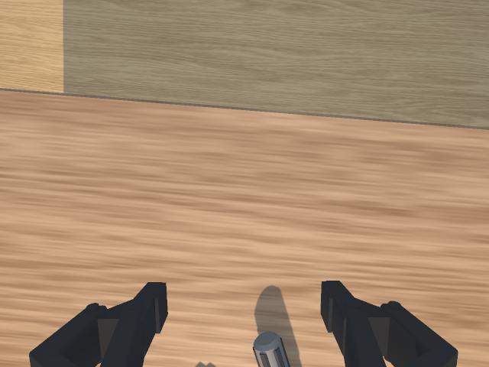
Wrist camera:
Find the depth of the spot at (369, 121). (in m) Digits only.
0.239
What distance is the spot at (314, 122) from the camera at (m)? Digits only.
0.240
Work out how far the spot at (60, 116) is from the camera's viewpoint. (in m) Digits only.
0.244
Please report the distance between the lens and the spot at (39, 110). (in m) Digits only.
0.244
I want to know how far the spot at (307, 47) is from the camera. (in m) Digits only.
0.805
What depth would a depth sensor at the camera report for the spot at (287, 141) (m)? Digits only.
0.243
